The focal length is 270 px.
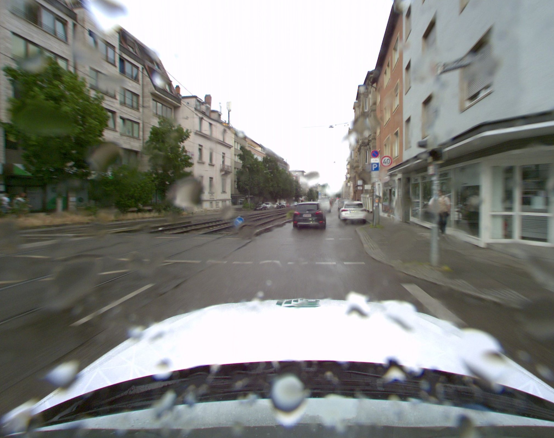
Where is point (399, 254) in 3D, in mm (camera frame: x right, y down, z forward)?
(3214, 898, 6809)

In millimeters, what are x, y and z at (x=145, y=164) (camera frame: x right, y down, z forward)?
(-15225, -6399, 31762)

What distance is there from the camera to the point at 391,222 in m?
15.9

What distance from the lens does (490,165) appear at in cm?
661

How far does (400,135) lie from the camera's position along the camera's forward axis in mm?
16334

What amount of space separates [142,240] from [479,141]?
476 inches

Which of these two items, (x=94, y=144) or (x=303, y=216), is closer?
(x=303, y=216)

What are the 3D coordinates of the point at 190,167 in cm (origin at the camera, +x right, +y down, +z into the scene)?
(-978, -594, 3088)

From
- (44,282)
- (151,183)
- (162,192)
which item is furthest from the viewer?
(162,192)

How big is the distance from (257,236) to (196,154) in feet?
91.8

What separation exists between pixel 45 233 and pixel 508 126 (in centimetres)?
2194

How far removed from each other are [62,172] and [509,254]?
76.2 feet

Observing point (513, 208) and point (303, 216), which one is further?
point (303, 216)

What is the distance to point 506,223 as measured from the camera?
6861mm

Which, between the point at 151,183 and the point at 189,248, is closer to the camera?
the point at 189,248

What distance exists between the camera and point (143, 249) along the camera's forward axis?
9363mm

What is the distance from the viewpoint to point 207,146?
39120mm

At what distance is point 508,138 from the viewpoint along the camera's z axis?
17.9 feet

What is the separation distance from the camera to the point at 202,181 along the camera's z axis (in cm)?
3844

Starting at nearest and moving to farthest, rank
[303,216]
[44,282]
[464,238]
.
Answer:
[44,282] → [464,238] → [303,216]

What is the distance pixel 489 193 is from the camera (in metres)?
6.86

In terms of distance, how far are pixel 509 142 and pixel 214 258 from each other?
786 cm

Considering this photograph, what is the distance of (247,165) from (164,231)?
39369 mm
